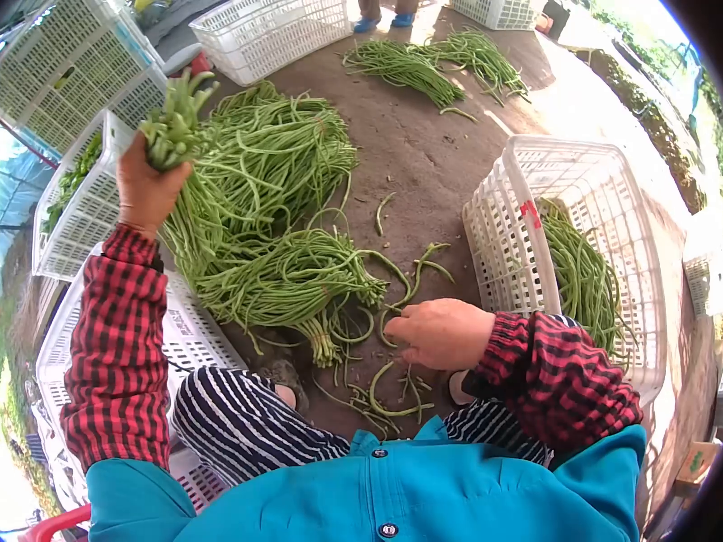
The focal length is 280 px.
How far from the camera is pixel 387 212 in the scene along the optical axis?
29.17 inches

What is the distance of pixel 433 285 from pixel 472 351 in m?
0.47

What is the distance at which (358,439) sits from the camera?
389mm

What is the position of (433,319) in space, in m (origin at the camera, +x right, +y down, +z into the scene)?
(0.071, 0.047, 0.265)

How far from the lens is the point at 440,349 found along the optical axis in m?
0.25

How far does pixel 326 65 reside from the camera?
2.842 ft

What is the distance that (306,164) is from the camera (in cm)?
61.2

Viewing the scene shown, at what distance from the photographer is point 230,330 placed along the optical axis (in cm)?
65.6

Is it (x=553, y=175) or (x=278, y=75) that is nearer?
(x=553, y=175)

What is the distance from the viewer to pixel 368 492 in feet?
0.58

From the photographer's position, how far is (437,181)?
74.9 centimetres

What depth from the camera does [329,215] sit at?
2.383 feet

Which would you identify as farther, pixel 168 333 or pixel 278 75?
pixel 278 75

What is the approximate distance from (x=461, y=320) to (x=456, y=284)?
18.02 inches

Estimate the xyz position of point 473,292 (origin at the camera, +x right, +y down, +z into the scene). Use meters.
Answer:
(0.291, 0.054, 0.680)

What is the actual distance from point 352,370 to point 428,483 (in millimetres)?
498

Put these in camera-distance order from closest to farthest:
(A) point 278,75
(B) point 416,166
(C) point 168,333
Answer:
(C) point 168,333
(B) point 416,166
(A) point 278,75

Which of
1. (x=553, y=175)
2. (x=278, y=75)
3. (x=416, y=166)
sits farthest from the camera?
(x=278, y=75)

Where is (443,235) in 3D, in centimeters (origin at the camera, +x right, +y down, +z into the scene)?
(22.1, -9.3, 72.1)

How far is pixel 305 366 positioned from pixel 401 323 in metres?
0.46

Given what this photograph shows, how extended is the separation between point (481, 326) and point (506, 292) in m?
0.36

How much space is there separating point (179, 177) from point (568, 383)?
0.42 meters
